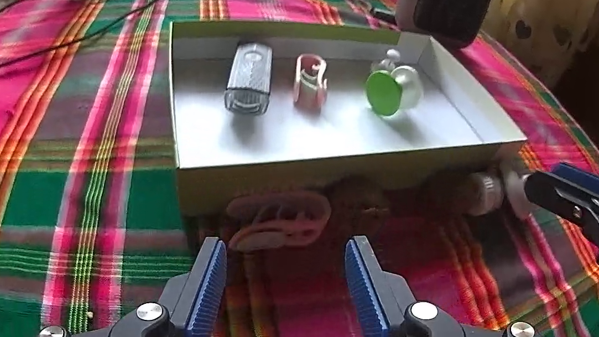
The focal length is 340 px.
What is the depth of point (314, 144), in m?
0.210
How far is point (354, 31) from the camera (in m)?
0.273
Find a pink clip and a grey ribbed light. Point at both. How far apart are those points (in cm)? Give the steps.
Pink clip: pixel (310, 81), depth ≈ 23.7 cm
Grey ribbed light: pixel (246, 81), depth ≈ 20.5 cm
Gap in the image plane ≈ 4.2 cm
Depth gap = 23.7 - 20.5 = 3.2 cm
Total distance = √(gap in the image plane² + depth gap²) = √(4.2² + 3.2²) = 5.3 cm
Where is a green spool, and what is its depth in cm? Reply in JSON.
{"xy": [387, 92], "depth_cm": 23.2}
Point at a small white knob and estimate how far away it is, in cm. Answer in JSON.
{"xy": [392, 56], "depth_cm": 25.4}
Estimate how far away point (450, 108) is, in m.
0.274
